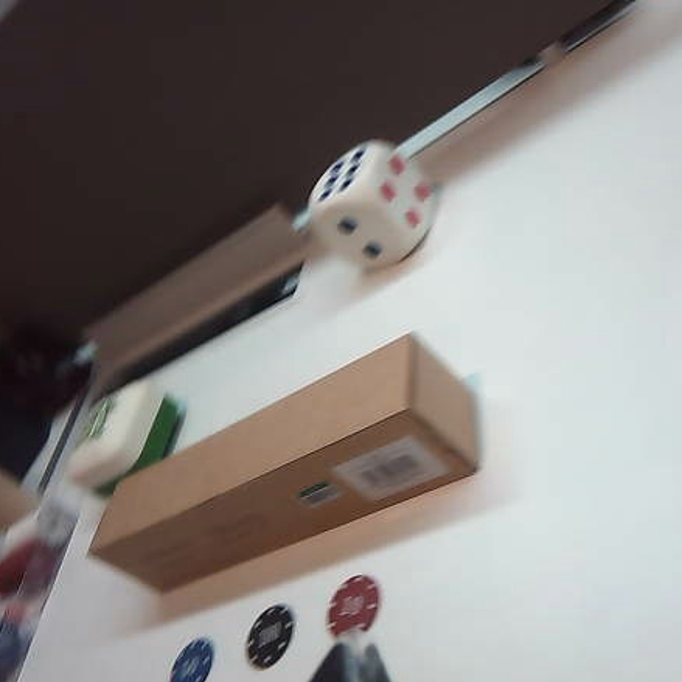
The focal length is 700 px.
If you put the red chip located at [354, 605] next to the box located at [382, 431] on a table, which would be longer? the box
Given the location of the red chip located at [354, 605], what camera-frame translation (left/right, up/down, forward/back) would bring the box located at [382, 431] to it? left 17 millimeters, down 102 millimeters and forward 18 millimeters
